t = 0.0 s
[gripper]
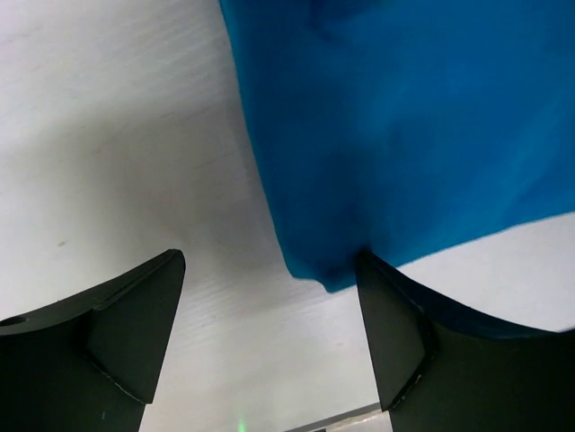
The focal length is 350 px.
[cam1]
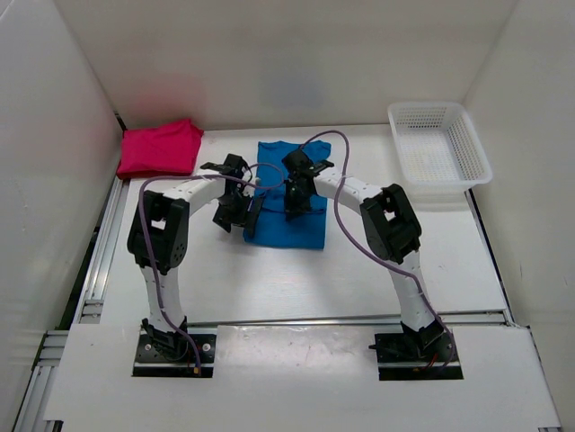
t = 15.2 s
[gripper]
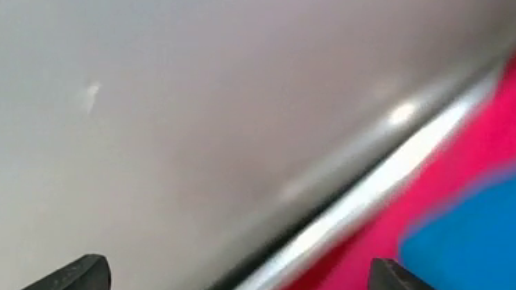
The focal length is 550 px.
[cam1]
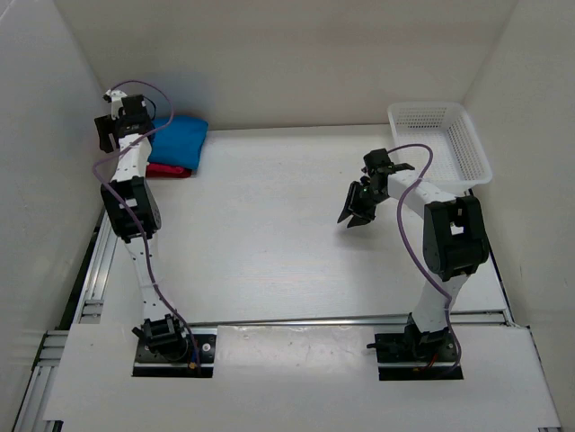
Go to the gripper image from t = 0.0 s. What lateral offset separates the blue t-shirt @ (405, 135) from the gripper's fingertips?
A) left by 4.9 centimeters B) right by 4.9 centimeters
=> B
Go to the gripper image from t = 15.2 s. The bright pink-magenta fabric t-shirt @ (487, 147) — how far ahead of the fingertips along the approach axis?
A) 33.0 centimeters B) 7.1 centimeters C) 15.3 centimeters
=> B
